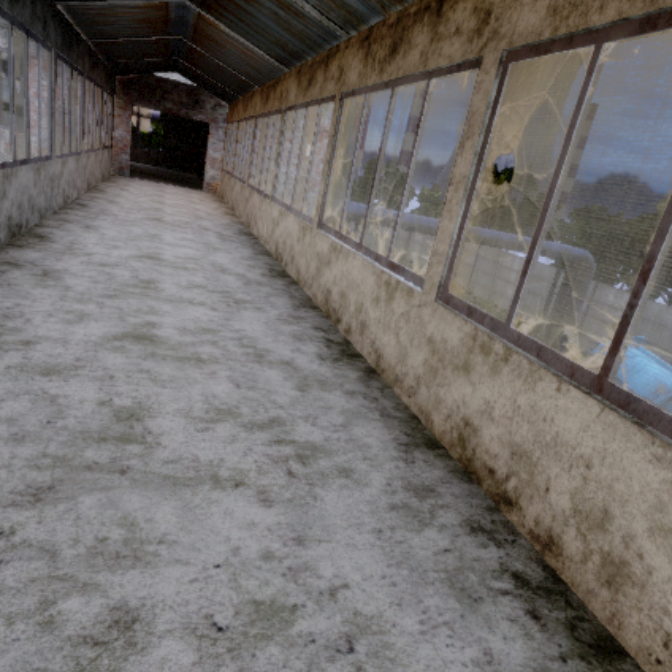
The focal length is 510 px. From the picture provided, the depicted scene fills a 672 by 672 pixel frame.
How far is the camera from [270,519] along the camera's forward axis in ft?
7.30

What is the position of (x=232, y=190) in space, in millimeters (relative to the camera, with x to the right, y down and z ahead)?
(-2911, -4038, 14653)

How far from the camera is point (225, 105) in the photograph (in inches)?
687

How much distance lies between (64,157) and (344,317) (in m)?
6.77

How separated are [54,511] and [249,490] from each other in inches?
31.9

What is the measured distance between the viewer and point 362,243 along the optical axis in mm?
5010

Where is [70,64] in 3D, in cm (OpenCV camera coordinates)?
(-453, -461, 908)

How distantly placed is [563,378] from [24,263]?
206 inches

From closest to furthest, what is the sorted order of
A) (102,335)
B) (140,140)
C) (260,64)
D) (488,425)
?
(488,425) < (102,335) < (260,64) < (140,140)

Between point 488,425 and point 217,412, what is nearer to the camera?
point 488,425

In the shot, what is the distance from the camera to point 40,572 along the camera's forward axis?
68.0 inches

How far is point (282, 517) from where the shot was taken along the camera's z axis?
88.6 inches

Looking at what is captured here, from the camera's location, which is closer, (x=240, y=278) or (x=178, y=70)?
(x=240, y=278)

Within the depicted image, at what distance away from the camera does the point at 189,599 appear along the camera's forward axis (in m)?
1.73

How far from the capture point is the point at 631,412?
2025 millimetres

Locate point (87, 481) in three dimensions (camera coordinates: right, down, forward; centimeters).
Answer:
(-110, 65, 224)

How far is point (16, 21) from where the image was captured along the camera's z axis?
19.3 feet

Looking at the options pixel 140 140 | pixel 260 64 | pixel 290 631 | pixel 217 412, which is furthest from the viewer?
pixel 140 140

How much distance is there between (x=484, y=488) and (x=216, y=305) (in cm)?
341

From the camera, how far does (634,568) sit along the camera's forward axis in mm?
1889

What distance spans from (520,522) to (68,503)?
82.6 inches

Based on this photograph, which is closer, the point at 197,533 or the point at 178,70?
the point at 197,533

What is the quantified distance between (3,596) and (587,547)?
2.21 m
